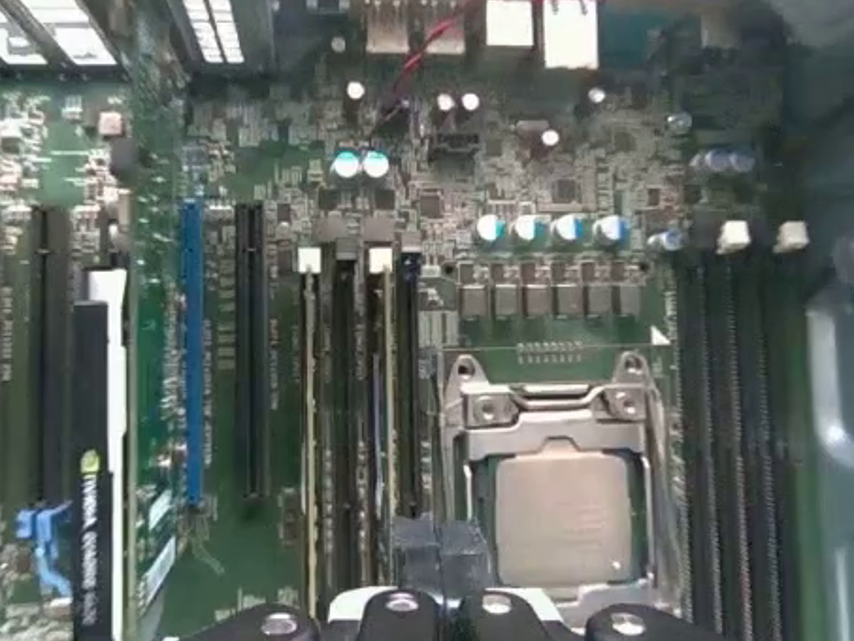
From this photo, how wide is the square processor socket, in cm? No need to be exact. Just the number.
4
The square processor socket and the motherboard: which is further from the camera?
square processor socket
How far is it from the square processor socket located at x=564, y=500 over to the motherboard located at x=153, y=342, in cm? No need to be exact. Just the number.
13
